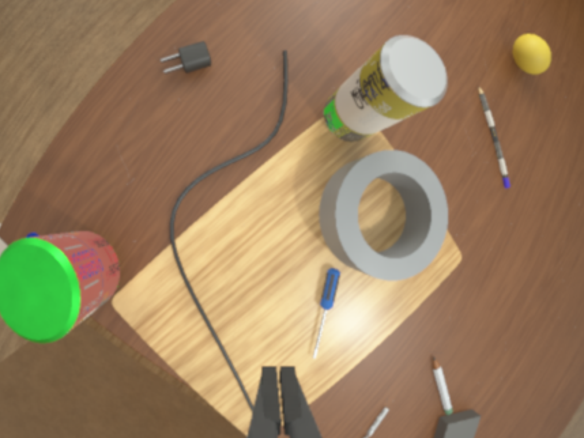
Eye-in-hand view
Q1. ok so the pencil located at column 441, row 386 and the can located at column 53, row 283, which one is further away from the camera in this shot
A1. pencil

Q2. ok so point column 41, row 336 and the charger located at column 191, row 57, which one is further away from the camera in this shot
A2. charger located at column 191, row 57

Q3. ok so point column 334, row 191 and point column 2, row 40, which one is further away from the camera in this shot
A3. point column 2, row 40

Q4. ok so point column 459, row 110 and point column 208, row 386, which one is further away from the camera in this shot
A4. point column 459, row 110

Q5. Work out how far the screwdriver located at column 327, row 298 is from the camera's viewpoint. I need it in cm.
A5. 32.2

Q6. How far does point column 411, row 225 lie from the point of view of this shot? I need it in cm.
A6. 33.9

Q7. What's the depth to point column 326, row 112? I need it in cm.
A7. 32.2

